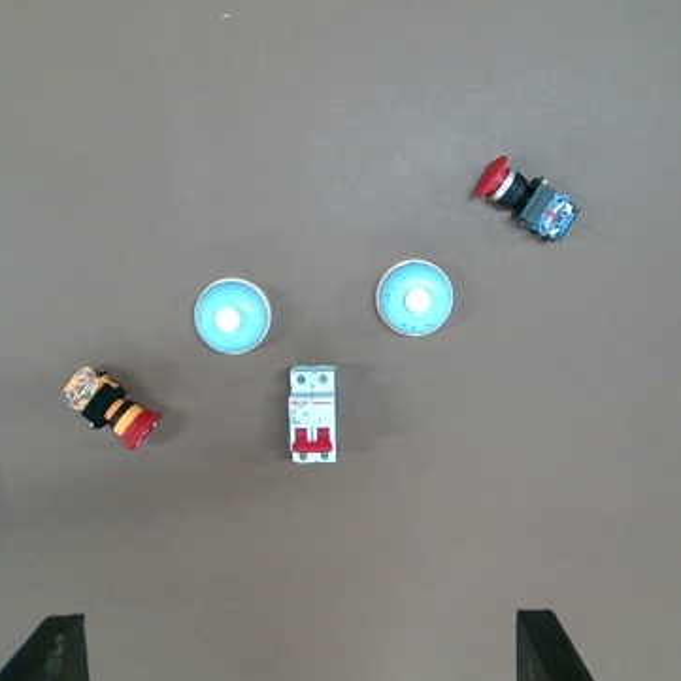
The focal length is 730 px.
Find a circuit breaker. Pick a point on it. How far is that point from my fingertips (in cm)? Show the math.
Where the fingertips would meet: pixel (301, 625), depth ≈ 16.4 cm
Circuit breaker: pixel (314, 415), depth ≈ 57.3 cm
Forward = object depth − fingertip depth = 57.3 − 16.4 = 40.9 cm
Right of the fingertips ≈ -1.7 cm
Down from the fingertips ≈ -1.6 cm
Distance = √(forward² + right² + down²) = √(40.9² + (-1.7)² + (-1.6)²) = 41.0 cm
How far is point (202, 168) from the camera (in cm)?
60.4
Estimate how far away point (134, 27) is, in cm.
58.5
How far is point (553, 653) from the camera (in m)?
0.128
